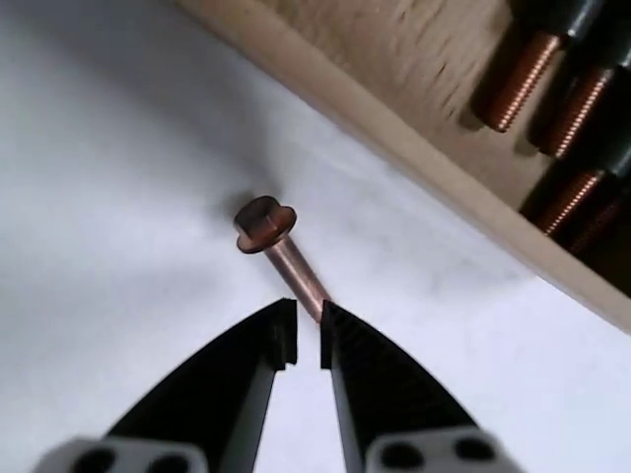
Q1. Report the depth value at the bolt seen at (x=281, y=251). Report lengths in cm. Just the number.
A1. 14.5

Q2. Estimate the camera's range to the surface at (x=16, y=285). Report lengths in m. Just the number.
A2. 0.138

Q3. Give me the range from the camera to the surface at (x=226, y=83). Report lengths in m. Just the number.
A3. 0.134

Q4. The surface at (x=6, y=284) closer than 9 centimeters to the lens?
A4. no

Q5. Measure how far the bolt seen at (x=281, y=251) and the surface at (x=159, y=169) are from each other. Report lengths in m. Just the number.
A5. 0.046

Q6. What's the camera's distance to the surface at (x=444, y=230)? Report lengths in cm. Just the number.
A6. 17.0

